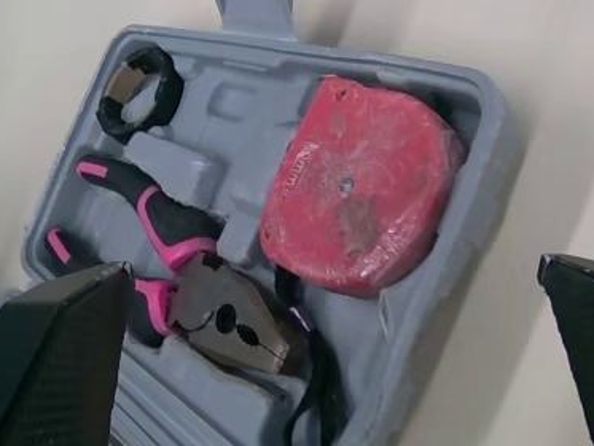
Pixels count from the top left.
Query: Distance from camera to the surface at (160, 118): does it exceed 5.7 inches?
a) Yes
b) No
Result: a
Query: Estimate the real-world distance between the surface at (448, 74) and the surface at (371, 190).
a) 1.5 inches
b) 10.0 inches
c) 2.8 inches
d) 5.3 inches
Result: a
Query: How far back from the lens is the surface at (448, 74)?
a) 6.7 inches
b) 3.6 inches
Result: a
